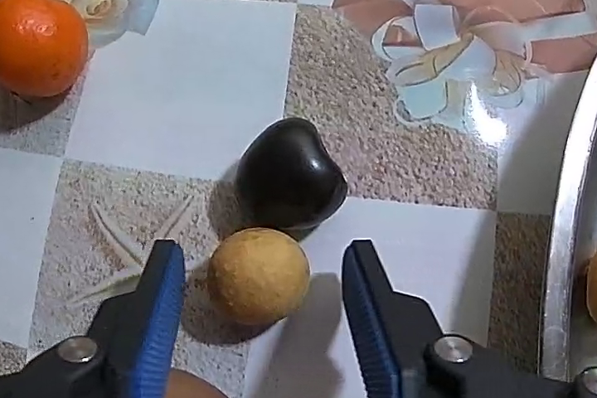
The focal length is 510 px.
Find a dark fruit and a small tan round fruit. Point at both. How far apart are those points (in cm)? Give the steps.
Dark fruit: pixel (290, 181), depth ≈ 12.4 cm
Small tan round fruit: pixel (258, 281), depth ≈ 11.4 cm
Difference in the image plane ≈ 2.4 cm
Depth difference = 12.4 - 11.4 = 1.0 cm
Distance = sqrt(difference in the image plane^2 + depth difference^2) = sqrt(2.4^2 + 1.0^2) = 2.6 cm
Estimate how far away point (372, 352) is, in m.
0.085
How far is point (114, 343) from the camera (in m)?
0.080
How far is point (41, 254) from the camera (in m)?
0.142
